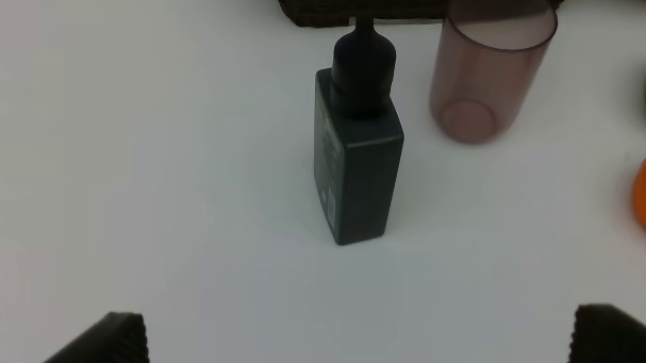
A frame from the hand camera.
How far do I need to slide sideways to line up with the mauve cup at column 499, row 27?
10.0cm right.
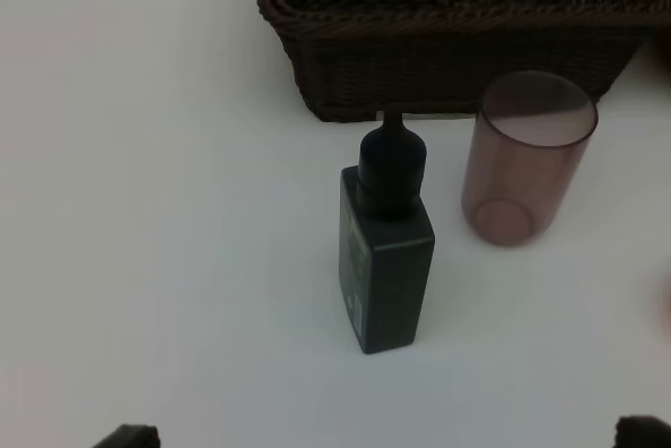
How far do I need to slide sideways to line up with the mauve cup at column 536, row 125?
10.0cm right.
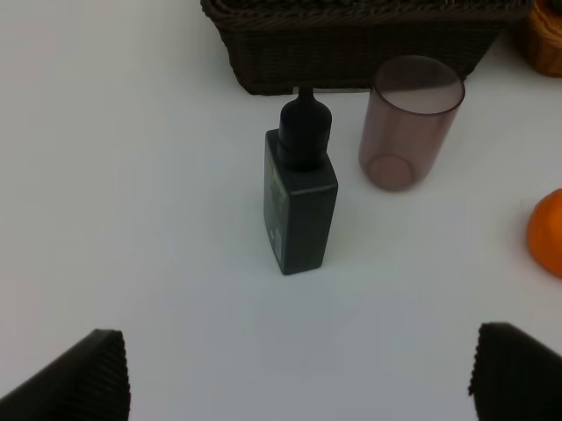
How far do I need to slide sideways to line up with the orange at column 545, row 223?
19.3cm right.
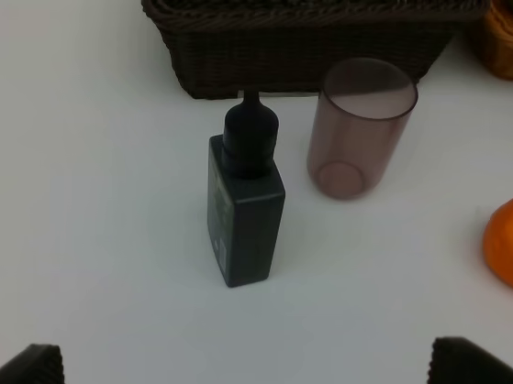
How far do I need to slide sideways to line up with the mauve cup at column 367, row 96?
10.0cm right.
